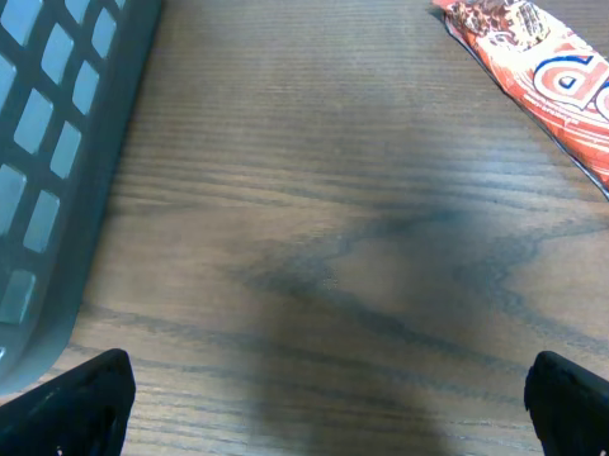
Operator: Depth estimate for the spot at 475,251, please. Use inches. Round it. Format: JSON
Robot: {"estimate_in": 8}
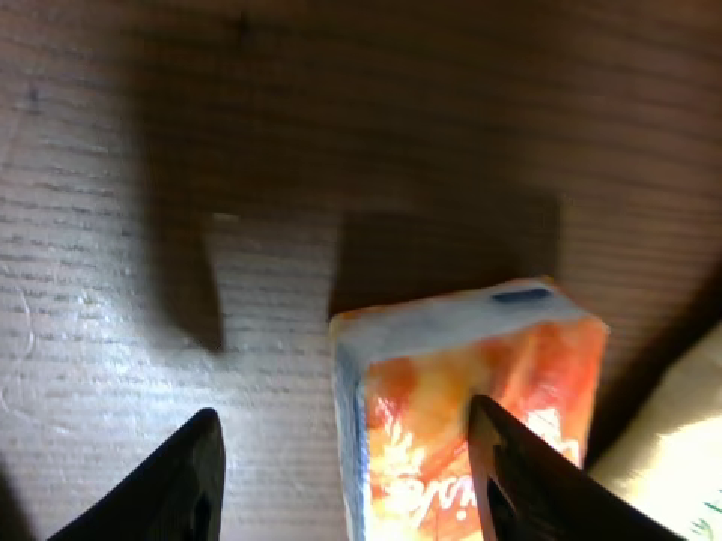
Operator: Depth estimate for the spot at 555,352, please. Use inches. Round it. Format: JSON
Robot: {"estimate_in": 4}
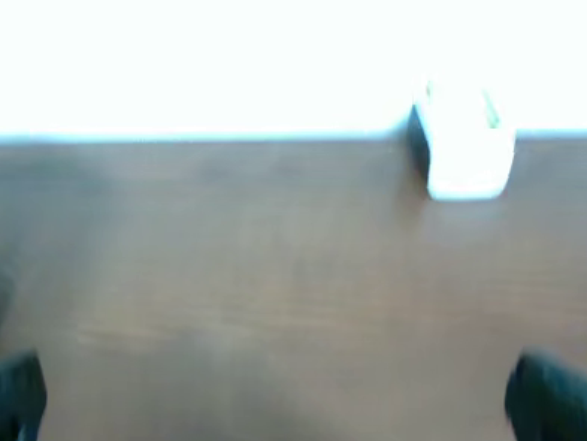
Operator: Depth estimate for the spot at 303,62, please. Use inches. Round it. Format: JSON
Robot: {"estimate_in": 24}
